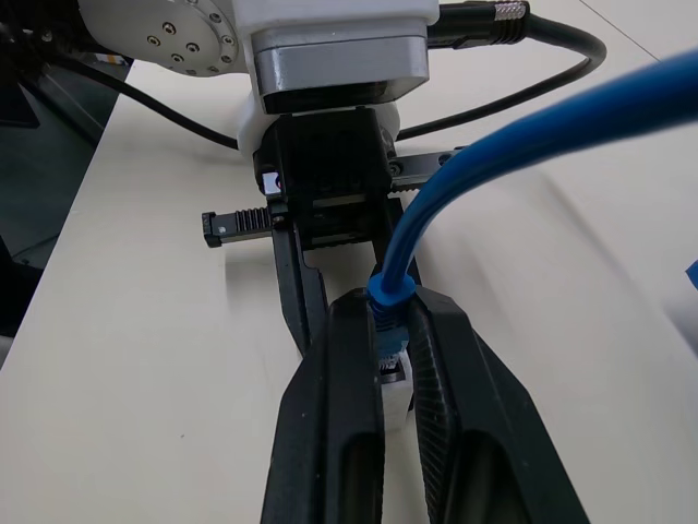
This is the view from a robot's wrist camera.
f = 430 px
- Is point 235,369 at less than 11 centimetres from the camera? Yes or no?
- no
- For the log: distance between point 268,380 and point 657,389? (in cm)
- 15.4 centimetres
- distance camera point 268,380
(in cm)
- 17.1 centimetres
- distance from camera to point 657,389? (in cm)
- 16.8 centimetres
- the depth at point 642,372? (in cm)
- 17.3 centimetres
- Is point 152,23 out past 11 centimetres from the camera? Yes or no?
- yes
